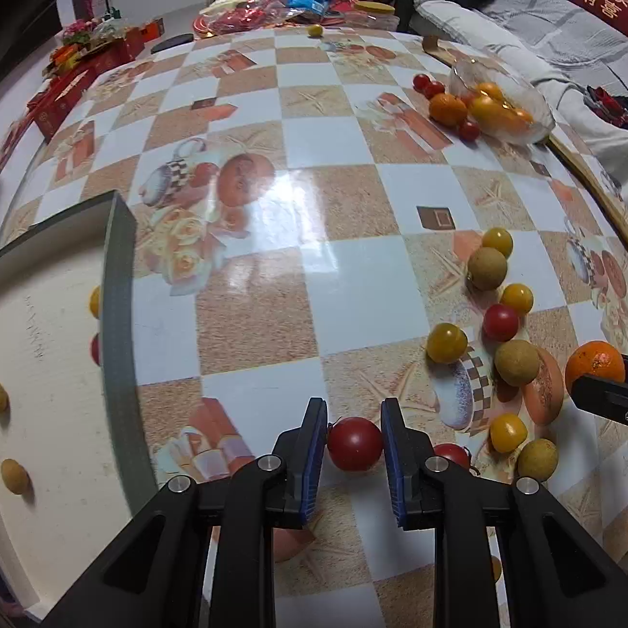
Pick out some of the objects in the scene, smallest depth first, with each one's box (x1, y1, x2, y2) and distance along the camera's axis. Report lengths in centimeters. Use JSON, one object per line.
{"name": "brown round fruit", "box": [517, 439, 558, 482], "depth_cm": 13.3}
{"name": "yellow cherry tomato", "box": [489, 413, 528, 454], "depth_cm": 14.1}
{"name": "brown round fruit", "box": [494, 339, 540, 387], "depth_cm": 14.6}
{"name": "yellow cherry tomato", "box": [426, 323, 468, 364], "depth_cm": 14.7}
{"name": "brown round fruit", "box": [467, 246, 507, 290], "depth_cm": 16.0}
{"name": "yellow cherry tomato", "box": [500, 283, 534, 315], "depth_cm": 16.3}
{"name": "yellow cherry tomato", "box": [482, 227, 514, 258], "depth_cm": 17.1}

